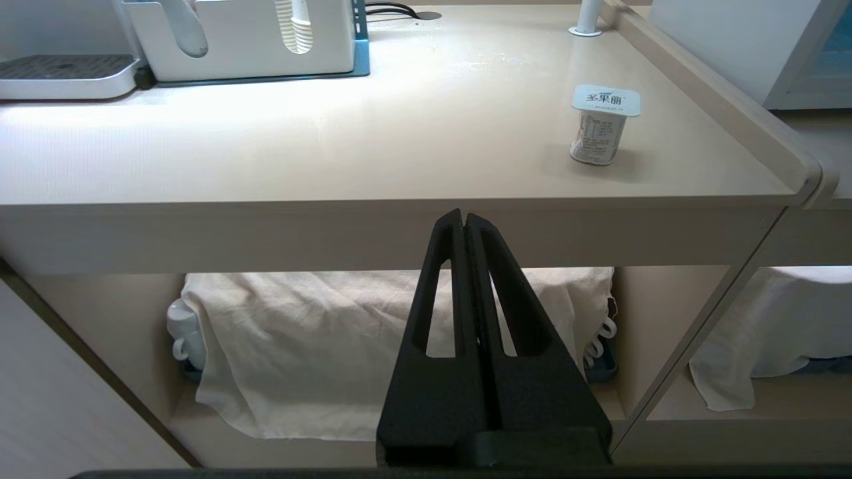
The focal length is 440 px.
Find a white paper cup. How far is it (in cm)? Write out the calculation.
Location: (602, 125)
Endpoints: (590, 163), (603, 113)
Size in pixels = √((603 - 590)² + (163 - 113)²) = 52 px
True size ≈ 5.1 cm
Depth = focal length × true size / size in pixels = 440 × 5.1 / 52 = 43.2 cm
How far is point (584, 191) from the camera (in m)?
0.411
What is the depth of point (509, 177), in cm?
42.8
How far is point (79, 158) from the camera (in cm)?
46.3
